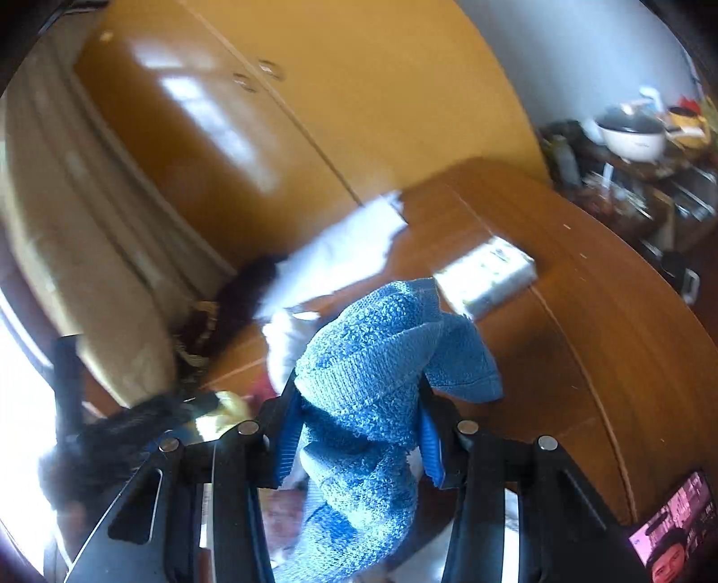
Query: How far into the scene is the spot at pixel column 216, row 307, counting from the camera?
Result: 563 mm, roughly.
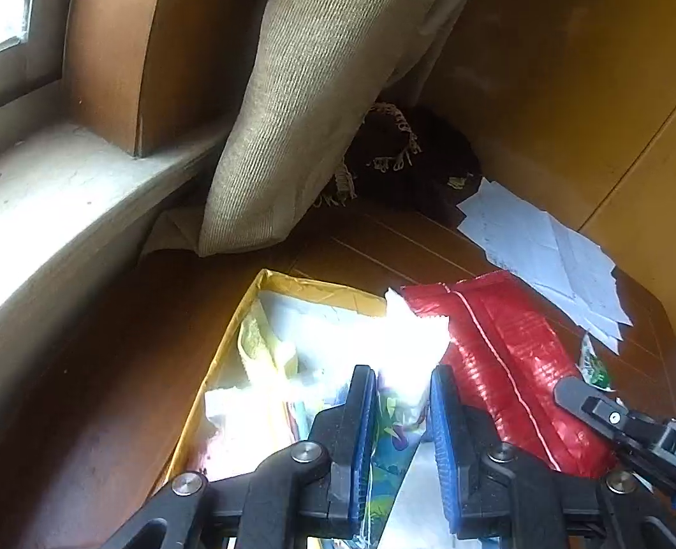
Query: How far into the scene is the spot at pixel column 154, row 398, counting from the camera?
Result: 227 mm, roughly.
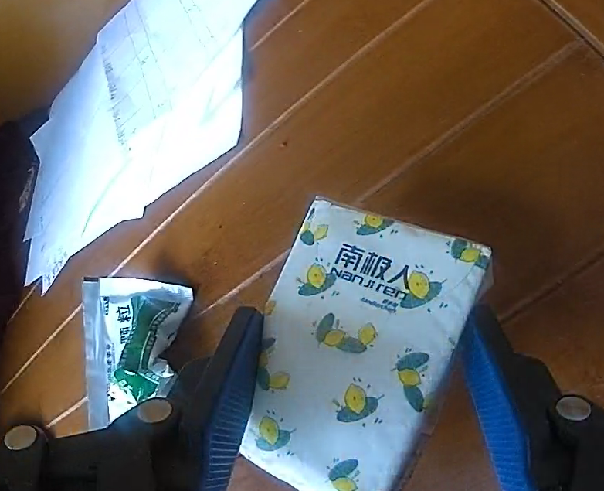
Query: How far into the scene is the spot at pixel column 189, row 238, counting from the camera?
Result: 234 mm, roughly.
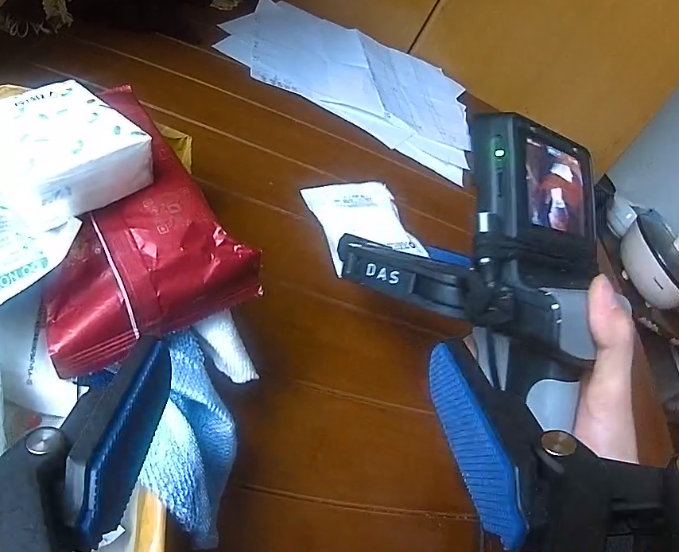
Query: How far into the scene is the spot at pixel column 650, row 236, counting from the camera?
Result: 1098 mm, roughly.
